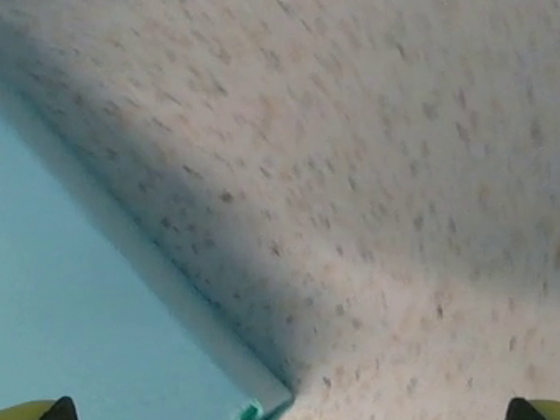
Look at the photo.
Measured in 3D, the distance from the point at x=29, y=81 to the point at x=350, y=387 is 15.9cm.
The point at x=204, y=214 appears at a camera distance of 22.0cm.
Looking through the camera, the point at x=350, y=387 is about 20.2cm away.
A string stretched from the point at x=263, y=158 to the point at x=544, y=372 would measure 10.6cm.
